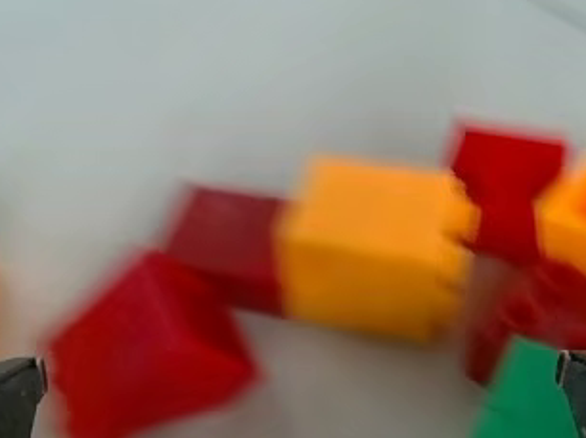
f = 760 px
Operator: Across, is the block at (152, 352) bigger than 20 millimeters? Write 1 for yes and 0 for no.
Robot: 1
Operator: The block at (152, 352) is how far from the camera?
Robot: Approximately 15.4 centimeters.
